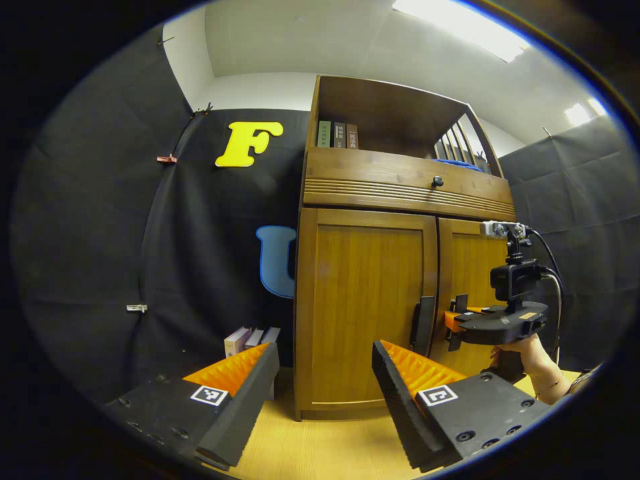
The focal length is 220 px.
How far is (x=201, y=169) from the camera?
2.874 ft

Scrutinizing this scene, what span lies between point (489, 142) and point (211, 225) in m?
1.161

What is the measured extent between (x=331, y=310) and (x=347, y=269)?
3.79 inches

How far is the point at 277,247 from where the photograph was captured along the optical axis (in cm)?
89.1

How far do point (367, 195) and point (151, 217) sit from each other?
0.930m

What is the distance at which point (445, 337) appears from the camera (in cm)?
37.1

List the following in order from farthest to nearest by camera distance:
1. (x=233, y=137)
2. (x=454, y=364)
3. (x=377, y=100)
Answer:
1. (x=233, y=137)
2. (x=377, y=100)
3. (x=454, y=364)

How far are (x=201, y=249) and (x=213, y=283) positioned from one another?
7.02 inches

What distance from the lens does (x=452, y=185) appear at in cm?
42.3

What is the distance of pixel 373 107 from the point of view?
70.4cm

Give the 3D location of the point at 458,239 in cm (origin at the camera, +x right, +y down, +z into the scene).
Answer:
(30.9, -0.4, 40.6)

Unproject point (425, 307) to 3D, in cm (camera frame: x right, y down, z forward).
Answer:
(20.4, 14.7, 35.7)

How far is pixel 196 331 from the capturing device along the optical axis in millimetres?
786

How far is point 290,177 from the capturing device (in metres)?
0.939

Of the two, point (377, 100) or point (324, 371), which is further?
point (377, 100)

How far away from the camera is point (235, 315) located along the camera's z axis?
84.0 cm

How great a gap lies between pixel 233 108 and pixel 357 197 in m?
1.179

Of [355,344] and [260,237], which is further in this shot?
[260,237]

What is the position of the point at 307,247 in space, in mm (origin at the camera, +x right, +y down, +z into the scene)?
(-24, 17, 413)

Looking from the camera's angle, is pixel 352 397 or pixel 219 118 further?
pixel 219 118

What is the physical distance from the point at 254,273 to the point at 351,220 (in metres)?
0.608

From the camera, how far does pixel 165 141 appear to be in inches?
28.90

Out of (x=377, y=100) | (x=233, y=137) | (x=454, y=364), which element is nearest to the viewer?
(x=454, y=364)
